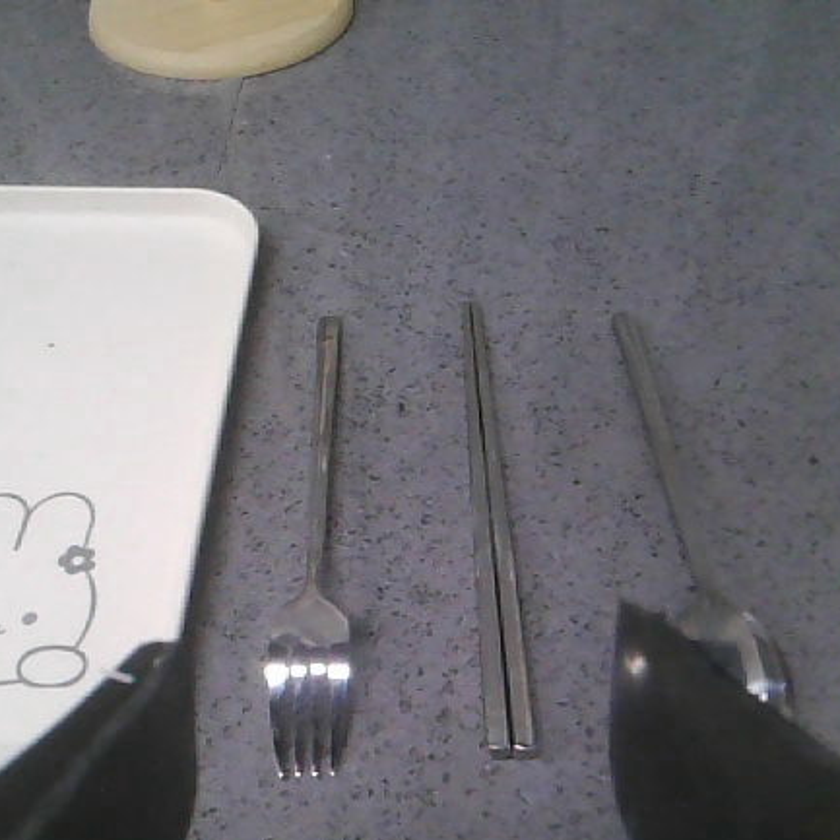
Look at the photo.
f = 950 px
how far sideways is the fork at pixel x=309, y=621 from the tool tip
In meters, please. Answer: 0.029 meters left
Does the TCP fall short of the fork at pixel x=309, y=621 after 0.1 meters along its heading? Answer: yes
